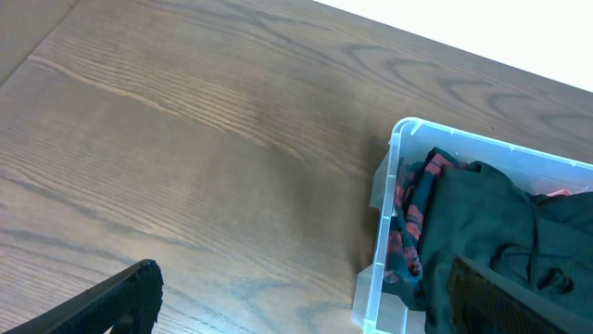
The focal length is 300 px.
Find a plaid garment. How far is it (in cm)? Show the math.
Pixel: (417, 176)
Endpoints: (386, 281), (438, 149)
Size in the image = sqrt((438 - 386)**2 + (281 - 149)**2) = 142 px
True size ~ 16.8 cm
Depth = focal length * true size / size in the image = 300 * 16.8 / 142 = 35.5 cm
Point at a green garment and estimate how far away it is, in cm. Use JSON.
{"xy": [488, 219], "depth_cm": 32.2}
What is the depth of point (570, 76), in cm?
59.5
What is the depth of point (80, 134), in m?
0.476
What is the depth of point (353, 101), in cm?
54.6
